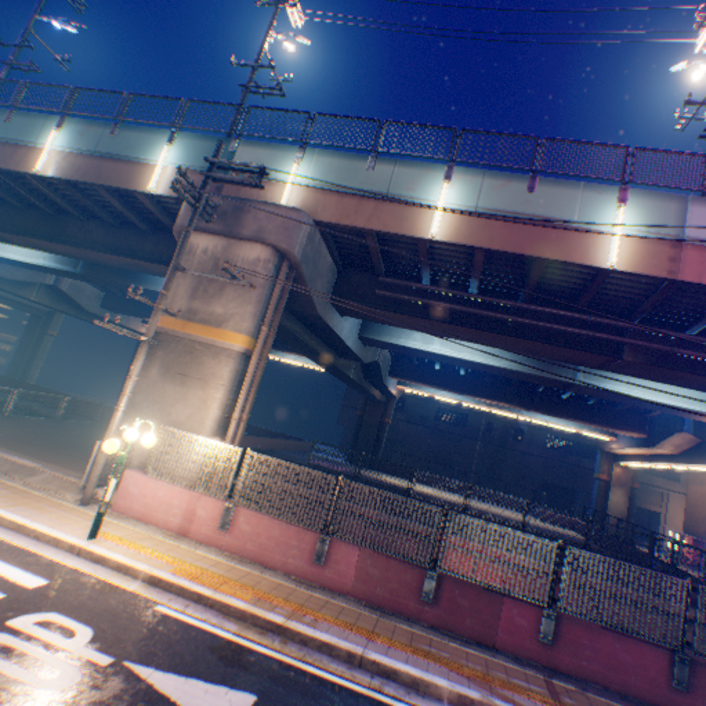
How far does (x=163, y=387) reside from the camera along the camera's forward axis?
1311 cm

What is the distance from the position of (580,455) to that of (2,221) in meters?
52.9

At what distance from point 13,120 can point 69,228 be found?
448 cm

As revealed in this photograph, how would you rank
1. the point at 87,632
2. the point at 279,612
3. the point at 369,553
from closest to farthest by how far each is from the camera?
1. the point at 87,632
2. the point at 279,612
3. the point at 369,553

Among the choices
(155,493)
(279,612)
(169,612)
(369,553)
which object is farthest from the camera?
(155,493)

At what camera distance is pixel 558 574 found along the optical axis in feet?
57.7

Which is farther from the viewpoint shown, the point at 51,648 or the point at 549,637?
the point at 549,637

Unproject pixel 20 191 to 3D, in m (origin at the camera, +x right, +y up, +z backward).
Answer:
(-14.03, 6.88, -19.21)

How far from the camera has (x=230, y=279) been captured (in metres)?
11.4

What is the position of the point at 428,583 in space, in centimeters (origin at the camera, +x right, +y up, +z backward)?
(156, -465, -905)

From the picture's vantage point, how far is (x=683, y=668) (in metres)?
7.86

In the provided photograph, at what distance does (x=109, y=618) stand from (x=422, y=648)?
200 inches

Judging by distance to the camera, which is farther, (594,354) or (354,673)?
(594,354)

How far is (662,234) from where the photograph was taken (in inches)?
460

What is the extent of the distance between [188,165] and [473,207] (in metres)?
9.98

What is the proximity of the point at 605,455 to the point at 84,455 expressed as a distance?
38469 millimetres

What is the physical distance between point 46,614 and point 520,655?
8038mm

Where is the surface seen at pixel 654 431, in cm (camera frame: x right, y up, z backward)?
(1901, -492, -2711)

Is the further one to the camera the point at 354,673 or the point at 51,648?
the point at 354,673

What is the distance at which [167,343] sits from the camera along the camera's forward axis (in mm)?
13399

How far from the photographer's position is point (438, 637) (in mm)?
8542

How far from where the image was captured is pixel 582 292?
1398 centimetres

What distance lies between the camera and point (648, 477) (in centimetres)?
4601
